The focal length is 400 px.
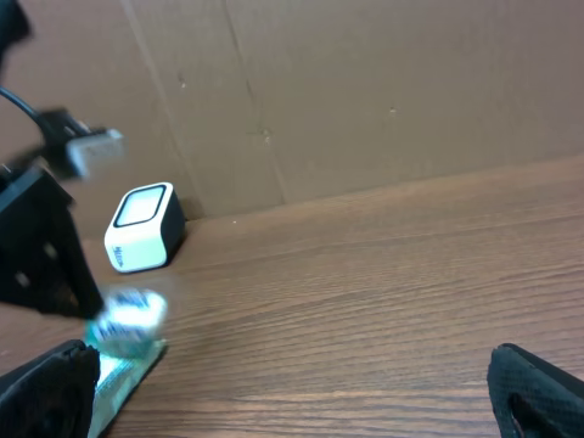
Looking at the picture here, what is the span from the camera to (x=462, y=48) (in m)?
0.51

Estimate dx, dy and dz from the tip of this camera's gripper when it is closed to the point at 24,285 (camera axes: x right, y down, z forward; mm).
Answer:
(-156, 4, 135)

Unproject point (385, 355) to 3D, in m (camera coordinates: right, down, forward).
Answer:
(0.077, 0.112, 0.322)

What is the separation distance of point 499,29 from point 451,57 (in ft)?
0.21

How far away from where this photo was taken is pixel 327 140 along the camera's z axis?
59.9 cm

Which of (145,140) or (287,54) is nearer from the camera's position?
(287,54)

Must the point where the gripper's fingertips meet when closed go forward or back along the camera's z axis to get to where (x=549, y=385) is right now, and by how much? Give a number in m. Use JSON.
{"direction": "back", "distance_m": 0.023}

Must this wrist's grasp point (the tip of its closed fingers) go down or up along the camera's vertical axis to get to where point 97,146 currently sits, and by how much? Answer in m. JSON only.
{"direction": "up", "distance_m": 0.084}

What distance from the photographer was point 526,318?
0.32 m

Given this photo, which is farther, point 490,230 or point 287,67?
point 287,67

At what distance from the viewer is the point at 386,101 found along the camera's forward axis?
557mm

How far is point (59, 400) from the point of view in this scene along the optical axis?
0.271 feet

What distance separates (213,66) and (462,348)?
0.49 m

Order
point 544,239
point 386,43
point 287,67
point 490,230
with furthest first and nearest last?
point 287,67 > point 386,43 > point 490,230 > point 544,239

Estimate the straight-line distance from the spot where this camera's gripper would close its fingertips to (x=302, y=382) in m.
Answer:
0.25

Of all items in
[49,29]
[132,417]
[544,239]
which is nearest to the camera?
[132,417]

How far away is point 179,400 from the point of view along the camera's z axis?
1.117ft

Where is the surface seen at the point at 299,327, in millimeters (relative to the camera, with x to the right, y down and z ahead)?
(8, 105, 380)

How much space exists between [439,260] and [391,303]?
0.08 m

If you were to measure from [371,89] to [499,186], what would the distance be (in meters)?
0.22

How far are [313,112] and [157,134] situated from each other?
0.26m

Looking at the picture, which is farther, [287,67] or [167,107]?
[167,107]

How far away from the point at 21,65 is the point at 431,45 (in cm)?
62.7

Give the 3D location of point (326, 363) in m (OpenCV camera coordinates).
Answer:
(0.029, 0.122, 0.333)

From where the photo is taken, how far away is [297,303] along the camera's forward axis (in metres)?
0.42

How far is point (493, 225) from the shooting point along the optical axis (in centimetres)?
44.5

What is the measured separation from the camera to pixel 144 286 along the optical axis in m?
0.54
